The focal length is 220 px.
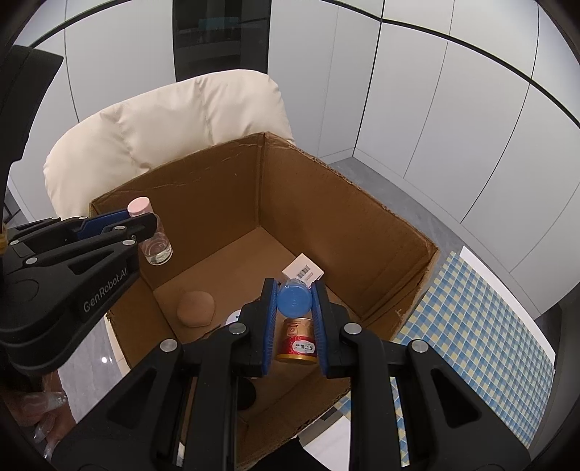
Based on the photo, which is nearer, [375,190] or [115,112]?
[115,112]

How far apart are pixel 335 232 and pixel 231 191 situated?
181mm

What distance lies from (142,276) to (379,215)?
14.64 inches

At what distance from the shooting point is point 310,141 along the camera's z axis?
3.971 feet

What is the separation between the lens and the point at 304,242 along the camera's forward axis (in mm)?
383

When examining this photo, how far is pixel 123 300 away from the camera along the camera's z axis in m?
0.163

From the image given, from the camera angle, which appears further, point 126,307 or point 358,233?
point 358,233

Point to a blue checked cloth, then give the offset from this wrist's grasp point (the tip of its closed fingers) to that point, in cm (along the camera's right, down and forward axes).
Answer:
(471, 326), offset (35.2, 15.5, 17.1)

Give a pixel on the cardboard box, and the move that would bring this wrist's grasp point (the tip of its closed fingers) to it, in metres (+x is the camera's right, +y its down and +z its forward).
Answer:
(326, 203), offset (0.047, -0.072, 0.172)

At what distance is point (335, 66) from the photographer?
2.998 feet

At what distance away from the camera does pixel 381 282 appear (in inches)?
11.33

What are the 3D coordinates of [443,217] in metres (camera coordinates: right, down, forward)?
(0.936, -0.072, 1.151)

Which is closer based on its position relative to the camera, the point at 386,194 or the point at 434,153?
the point at 434,153

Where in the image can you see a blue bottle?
(293, 299)

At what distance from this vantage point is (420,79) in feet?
2.828

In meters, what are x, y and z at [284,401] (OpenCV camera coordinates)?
(-0.009, 0.224, 0.226)

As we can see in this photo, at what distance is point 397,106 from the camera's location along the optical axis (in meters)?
1.076

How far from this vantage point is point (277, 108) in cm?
42.8

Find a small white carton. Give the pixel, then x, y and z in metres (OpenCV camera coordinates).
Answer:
[302, 271], at (0.019, 0.068, 0.359)

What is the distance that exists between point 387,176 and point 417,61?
80.1 cm

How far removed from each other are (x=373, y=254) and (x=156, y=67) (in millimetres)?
814
